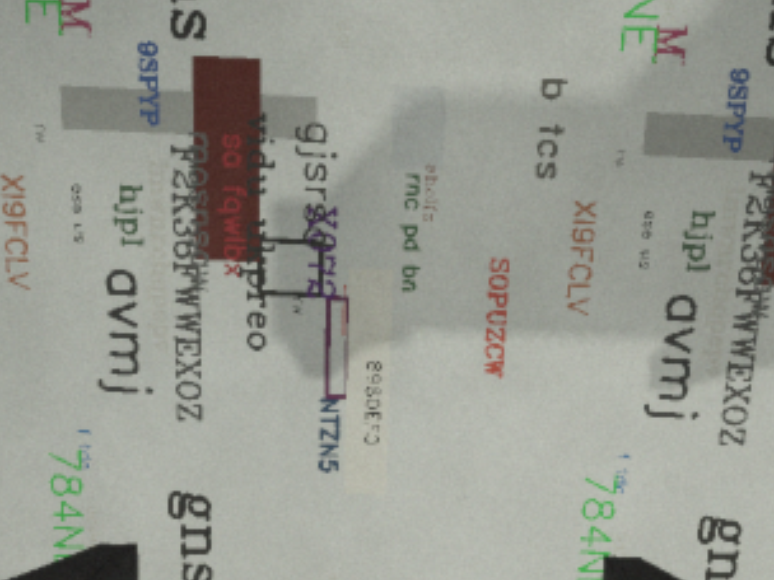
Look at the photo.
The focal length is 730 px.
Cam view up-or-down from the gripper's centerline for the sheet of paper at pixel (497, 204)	up
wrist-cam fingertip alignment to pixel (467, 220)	right by 1.8 centimeters, then up by 5.9 centimeters
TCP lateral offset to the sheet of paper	right by 2.6 centimeters
